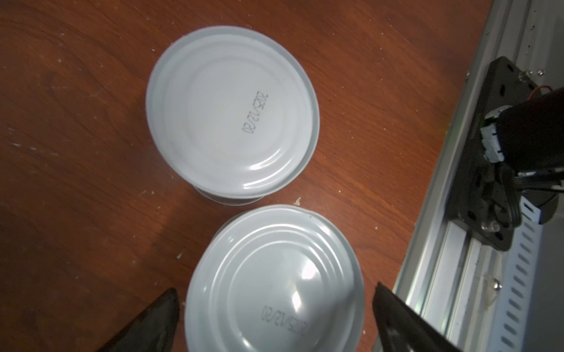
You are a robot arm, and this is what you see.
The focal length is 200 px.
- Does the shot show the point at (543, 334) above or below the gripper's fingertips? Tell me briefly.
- The point at (543, 334) appears below the gripper's fingertips in the shot.
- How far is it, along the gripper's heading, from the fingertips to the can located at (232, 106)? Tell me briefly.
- Around 0.033 m to go.
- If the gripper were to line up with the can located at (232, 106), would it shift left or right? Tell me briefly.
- Left for the can located at (232, 106).
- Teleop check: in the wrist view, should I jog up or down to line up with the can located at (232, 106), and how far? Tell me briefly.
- 0.077 m up in the wrist view.
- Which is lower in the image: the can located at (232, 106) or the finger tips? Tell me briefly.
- The finger tips are lower in the image.
